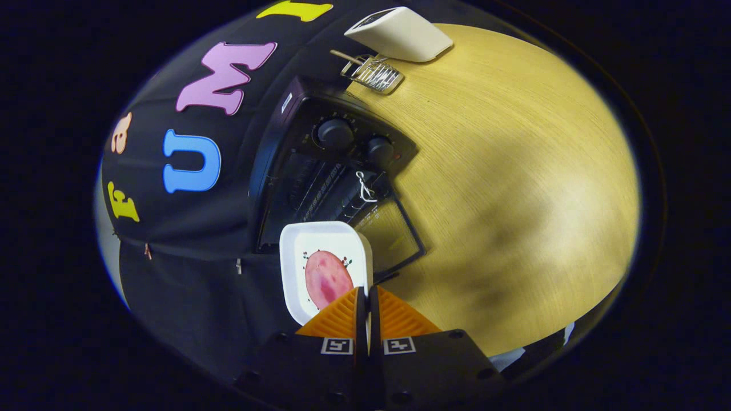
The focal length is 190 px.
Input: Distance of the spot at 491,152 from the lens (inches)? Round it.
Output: 8 inches
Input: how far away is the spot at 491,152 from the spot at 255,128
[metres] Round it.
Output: 0.75 metres
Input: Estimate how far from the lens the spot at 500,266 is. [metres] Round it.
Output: 0.18 metres
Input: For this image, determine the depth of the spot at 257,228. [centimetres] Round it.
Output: 28 centimetres
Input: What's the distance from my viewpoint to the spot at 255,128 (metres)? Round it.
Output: 0.55 metres
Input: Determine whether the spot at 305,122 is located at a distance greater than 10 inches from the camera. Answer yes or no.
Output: No
